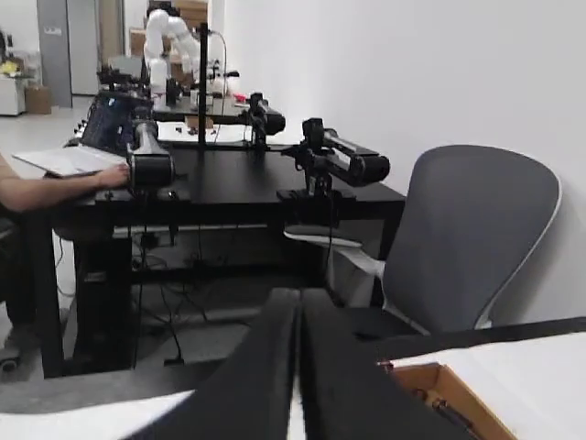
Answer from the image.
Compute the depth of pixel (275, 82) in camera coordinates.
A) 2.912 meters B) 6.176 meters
A

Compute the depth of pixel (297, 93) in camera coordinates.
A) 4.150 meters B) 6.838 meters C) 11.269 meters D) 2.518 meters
D

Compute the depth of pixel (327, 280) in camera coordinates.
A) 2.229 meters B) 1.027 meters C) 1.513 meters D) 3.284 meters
A

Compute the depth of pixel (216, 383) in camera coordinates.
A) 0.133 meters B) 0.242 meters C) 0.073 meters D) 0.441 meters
C

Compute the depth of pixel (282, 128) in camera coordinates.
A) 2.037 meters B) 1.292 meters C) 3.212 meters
A

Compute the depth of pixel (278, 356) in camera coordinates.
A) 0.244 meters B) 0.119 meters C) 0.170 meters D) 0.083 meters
D

